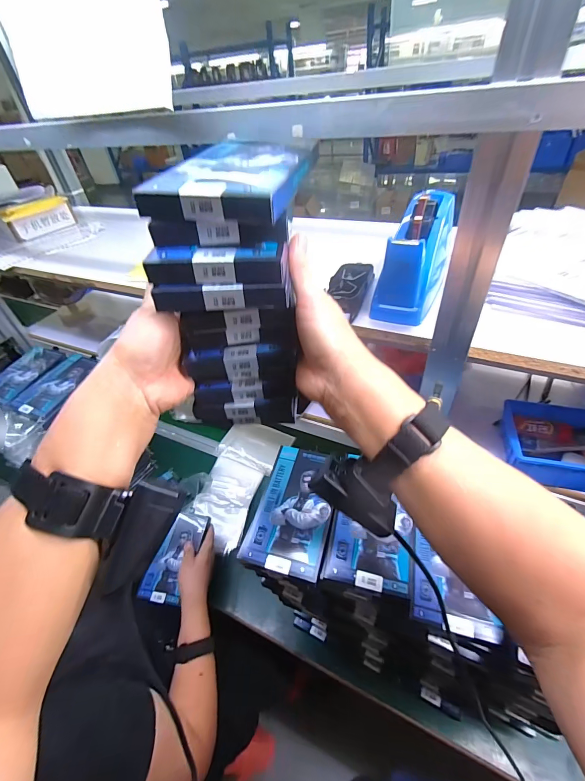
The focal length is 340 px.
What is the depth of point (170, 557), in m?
0.677
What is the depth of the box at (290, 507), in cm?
45.2
